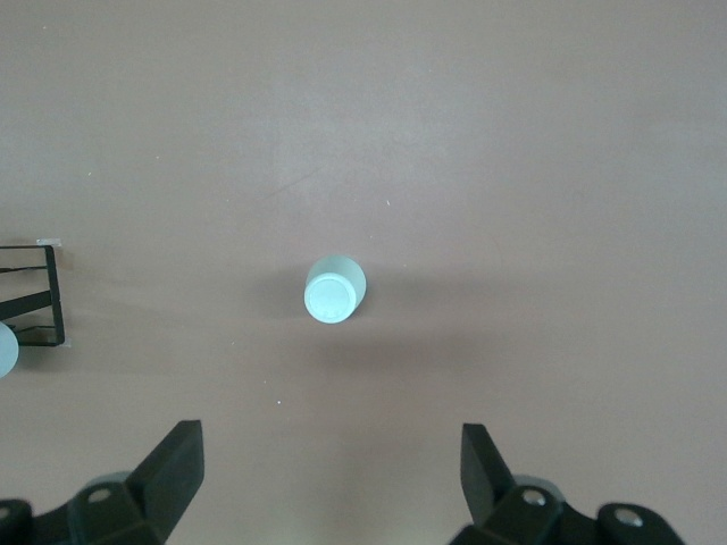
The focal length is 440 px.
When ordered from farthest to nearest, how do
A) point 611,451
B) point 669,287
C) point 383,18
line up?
point 611,451, point 669,287, point 383,18

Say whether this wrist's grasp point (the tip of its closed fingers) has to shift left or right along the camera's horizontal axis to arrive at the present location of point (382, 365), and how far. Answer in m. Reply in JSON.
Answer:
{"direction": "right", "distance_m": 0.031}

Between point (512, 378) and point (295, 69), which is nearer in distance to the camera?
point (295, 69)

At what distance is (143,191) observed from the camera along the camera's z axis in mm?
541

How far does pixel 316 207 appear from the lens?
541 mm

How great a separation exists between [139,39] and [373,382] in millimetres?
506

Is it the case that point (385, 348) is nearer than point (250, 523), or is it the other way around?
point (385, 348)

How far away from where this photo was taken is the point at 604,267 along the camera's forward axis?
21.56 inches

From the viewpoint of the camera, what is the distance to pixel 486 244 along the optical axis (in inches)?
21.48

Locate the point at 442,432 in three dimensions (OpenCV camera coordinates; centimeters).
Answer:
(10.2, 21.2, 58.8)

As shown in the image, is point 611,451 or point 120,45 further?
point 611,451

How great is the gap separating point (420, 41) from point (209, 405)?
0.530 meters

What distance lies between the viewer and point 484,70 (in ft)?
1.678

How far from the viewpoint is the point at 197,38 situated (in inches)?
20.11

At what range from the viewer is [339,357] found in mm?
573

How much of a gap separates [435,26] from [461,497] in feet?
1.988

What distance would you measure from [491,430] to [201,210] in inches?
18.62

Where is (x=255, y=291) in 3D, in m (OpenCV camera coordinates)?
(-0.142, 0.022, 0.560)

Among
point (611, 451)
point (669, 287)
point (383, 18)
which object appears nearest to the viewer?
point (383, 18)

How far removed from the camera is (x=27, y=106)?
1.728 feet

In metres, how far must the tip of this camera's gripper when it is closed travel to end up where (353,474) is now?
0.487

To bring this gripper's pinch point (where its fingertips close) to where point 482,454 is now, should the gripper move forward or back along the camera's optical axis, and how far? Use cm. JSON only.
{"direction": "back", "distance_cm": 3.9}

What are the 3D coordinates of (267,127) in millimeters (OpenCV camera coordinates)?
(-119, -176, 526)

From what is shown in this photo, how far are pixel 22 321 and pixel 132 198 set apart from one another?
0.730ft

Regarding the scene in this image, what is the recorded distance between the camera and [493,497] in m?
0.114

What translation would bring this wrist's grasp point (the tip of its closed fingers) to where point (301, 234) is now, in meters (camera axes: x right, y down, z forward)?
(-0.070, -0.109, 0.383)

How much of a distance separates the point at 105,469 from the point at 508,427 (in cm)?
55.7
